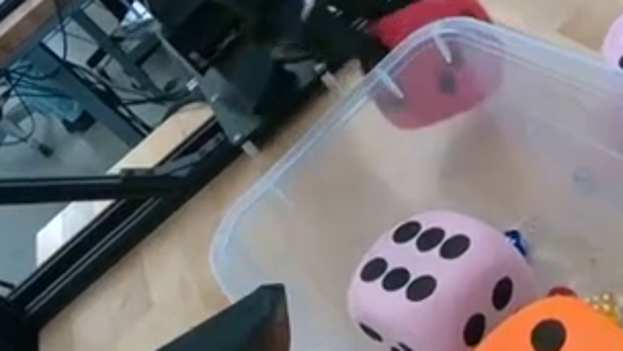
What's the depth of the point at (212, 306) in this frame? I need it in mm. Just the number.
587
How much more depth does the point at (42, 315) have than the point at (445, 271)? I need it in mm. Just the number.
429
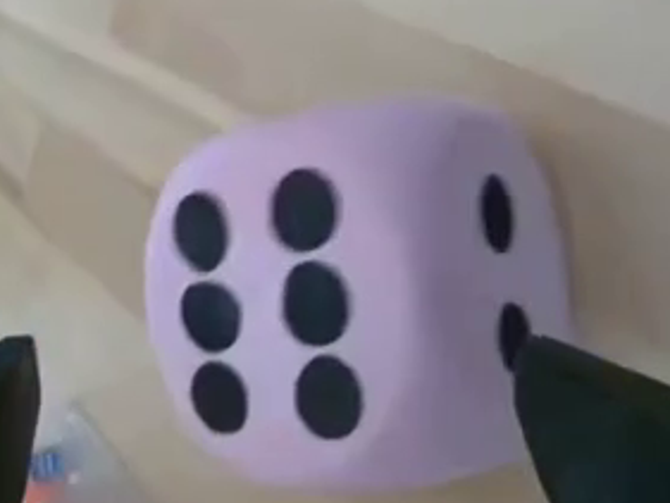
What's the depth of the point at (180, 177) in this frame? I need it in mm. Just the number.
182
